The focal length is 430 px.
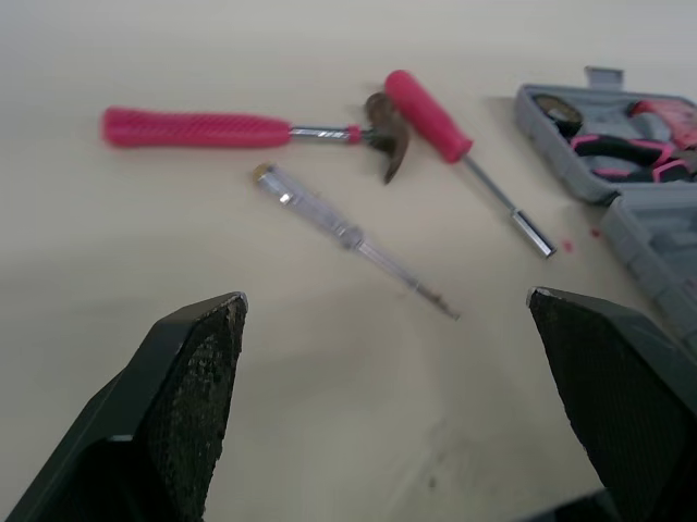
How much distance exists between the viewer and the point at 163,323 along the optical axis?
7.4 cm

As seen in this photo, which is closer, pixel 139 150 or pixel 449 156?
pixel 139 150

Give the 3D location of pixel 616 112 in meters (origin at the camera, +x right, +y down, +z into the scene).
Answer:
(0.221, -0.126, 0.358)

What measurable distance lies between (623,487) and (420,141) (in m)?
0.230

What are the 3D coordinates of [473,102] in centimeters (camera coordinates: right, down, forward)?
(8.8, -11.8, 31.5)

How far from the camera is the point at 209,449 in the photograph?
3.00 inches

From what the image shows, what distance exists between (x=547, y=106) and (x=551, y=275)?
0.533 ft

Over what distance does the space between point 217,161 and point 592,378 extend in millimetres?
189

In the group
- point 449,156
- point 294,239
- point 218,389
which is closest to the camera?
point 218,389

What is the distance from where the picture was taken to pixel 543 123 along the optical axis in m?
0.300

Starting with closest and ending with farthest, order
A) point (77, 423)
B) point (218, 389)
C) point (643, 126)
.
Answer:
1. point (77, 423)
2. point (218, 389)
3. point (643, 126)

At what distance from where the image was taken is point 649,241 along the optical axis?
239 mm

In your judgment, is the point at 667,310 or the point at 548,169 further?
the point at 548,169

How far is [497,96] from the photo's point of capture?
33.3cm

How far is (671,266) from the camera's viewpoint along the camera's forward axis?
0.235 m

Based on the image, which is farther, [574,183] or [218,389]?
[574,183]

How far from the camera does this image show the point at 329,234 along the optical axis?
0.654ft

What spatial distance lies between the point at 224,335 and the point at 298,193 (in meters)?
0.120

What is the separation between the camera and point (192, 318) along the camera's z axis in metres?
0.076

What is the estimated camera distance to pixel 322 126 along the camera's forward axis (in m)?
0.251

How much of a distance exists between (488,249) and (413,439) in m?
0.112

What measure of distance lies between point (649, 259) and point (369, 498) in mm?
199

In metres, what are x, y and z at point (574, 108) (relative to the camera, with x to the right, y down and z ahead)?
(0.169, -0.118, 0.326)
